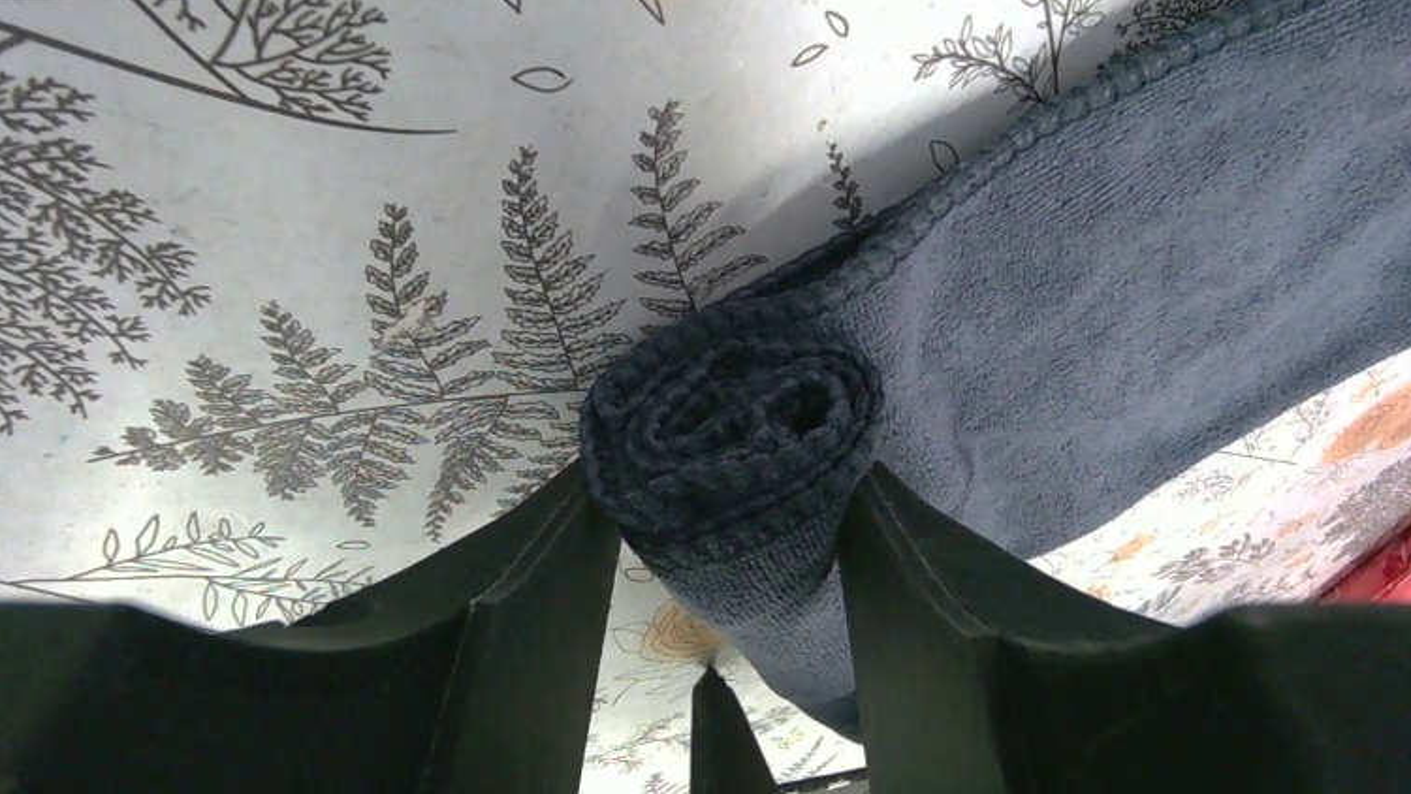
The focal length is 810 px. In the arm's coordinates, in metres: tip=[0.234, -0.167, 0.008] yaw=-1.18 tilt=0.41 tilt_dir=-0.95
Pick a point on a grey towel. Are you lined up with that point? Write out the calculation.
Grey towel: at (1236, 221)
Spot straight below the gripper: (725, 456)
Error right in the image ≈ 0.111 m
Error up in the image ≈ 0.023 m
Image right, in the arm's axes = (cos(yaw), sin(yaw)) = (cos(-1.18), sin(-1.18)) = (0.381, -0.925)
Image up, in the arm's axes = (-sin(yaw), cos(yaw)) = (0.925, 0.381)
Move = error right * image right + error up * image up = 0.111 * (0.381, -0.925) + 0.023 * (0.925, 0.381) = (0.064, -0.094) m
New position = tip + move = (0.234, -0.167) + (0.064, -0.094) = (0.298, -0.261) m
Length of the move = sqrt(0.064^2 + (-0.094)^2) = 0.114 m
Lined up (within 0.02 m)? 0.114 >= 0.02, so no
